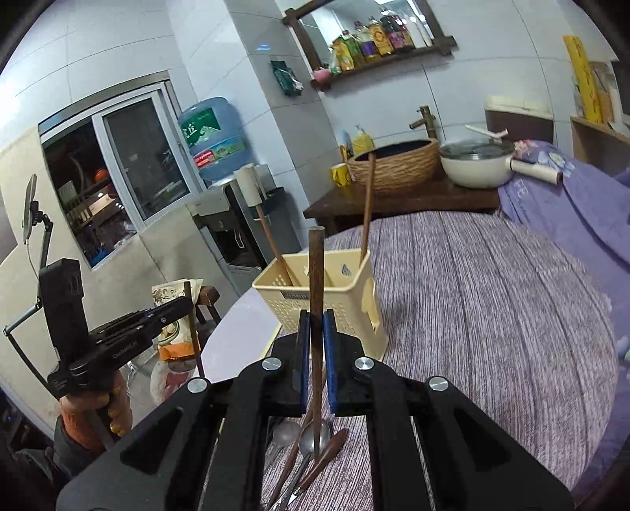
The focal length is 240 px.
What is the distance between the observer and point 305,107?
1.05 meters

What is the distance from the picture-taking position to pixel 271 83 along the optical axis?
0.88 metres

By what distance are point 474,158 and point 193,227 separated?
1261mm

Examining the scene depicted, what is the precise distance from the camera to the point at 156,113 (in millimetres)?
947

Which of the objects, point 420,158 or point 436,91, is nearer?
point 420,158

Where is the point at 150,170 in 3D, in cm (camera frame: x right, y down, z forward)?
(-86.2, -43.7, 100.6)

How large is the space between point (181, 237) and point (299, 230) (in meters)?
0.62

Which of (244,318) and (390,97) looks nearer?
(244,318)

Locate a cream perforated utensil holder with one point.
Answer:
(327, 294)

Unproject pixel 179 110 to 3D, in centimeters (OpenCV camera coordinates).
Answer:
(-74.8, -79.5, 101.6)

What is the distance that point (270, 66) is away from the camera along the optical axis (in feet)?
2.84

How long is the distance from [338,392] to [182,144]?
1404 mm

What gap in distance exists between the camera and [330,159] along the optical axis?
3.973 feet

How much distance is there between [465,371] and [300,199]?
1001 millimetres

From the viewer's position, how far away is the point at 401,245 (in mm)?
537

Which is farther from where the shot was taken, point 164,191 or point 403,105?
point 164,191

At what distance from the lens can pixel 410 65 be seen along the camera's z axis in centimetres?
79.1

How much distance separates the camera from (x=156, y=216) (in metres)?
1.02
